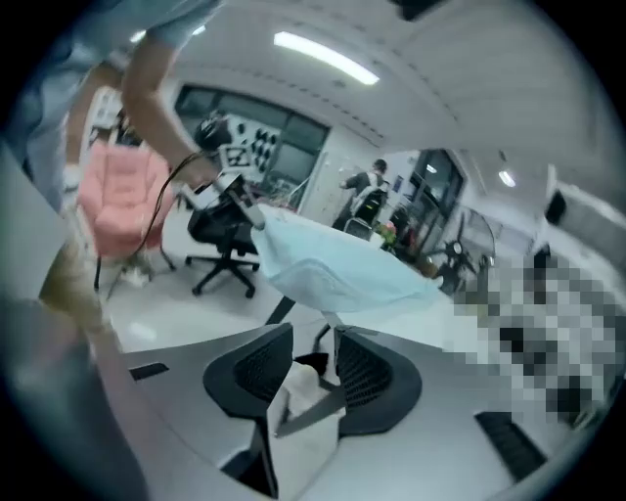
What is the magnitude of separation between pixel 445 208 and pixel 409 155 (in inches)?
127.30

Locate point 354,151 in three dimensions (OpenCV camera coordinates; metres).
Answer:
(0.911, -2.303, 2.878)

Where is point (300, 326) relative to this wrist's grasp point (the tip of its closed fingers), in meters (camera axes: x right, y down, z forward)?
(-0.092, 0.492, 0.933)

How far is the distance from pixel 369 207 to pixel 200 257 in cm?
177.4

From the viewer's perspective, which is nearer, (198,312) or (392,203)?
(198,312)

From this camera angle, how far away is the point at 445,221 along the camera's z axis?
16.347 ft

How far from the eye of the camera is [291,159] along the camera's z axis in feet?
9.667

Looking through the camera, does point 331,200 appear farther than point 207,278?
Yes

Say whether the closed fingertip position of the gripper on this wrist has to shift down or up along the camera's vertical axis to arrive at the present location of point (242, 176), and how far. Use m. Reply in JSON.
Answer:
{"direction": "up", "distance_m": 0.205}

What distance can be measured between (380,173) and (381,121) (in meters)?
1.785

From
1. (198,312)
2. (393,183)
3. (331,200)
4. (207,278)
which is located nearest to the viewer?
(198,312)

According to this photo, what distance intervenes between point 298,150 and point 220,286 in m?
3.208

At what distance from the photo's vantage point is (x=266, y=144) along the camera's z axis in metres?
2.679

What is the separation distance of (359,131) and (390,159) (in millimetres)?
1093

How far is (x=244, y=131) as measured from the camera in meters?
2.433

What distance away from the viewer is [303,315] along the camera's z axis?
1142 millimetres

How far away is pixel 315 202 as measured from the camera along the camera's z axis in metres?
2.794

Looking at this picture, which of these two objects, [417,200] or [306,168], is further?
[417,200]

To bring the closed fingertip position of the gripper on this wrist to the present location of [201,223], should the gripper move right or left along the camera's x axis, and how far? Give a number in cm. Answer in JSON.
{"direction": "left", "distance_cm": 66.0}

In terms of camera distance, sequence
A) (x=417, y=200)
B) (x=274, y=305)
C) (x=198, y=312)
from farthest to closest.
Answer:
(x=417, y=200), (x=274, y=305), (x=198, y=312)

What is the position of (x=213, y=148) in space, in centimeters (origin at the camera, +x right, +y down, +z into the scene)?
(-62.6, -65.8, 70.2)

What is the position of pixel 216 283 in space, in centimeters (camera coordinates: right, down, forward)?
(-75.1, 23.0, 101.1)

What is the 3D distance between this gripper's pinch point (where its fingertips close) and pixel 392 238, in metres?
0.740

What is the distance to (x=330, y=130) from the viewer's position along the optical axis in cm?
280.3

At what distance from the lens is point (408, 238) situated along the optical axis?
4.245 metres

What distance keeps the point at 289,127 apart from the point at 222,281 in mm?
3377

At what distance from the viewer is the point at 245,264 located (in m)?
1.222
